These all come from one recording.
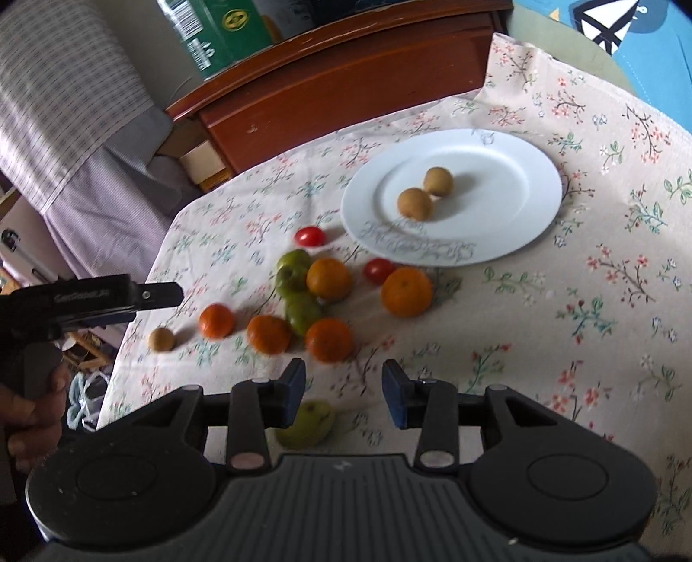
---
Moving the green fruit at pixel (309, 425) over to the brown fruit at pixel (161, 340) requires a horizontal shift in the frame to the left.
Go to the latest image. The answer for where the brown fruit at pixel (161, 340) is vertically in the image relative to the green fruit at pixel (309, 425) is up.
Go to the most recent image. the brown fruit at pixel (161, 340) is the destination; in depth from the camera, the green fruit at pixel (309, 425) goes farther
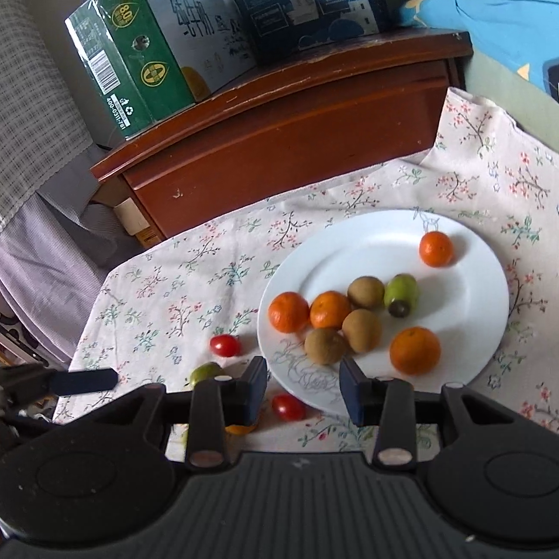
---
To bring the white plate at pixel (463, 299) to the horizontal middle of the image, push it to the left.
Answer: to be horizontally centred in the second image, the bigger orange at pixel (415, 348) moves left.
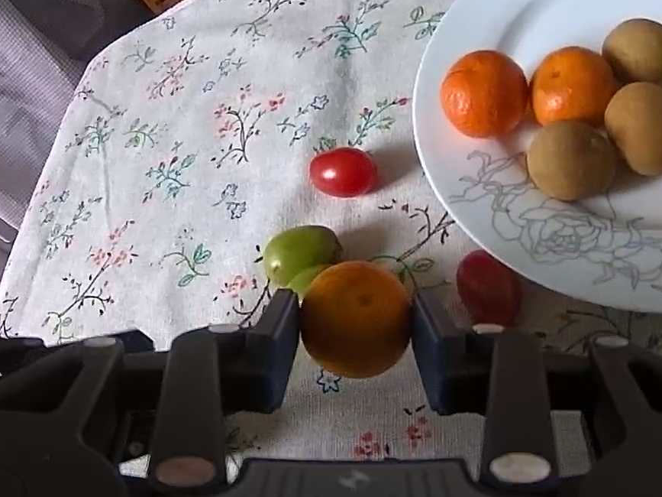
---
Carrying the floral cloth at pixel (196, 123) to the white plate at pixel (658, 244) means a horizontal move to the right in the frame.
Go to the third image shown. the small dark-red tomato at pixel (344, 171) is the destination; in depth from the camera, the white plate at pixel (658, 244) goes farther
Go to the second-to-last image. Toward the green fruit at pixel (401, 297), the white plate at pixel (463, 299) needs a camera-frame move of 5 cm left, 0 cm up and 0 cm back.
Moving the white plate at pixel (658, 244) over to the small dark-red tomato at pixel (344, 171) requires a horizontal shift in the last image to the left.
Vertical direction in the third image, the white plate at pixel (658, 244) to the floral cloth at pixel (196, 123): up.
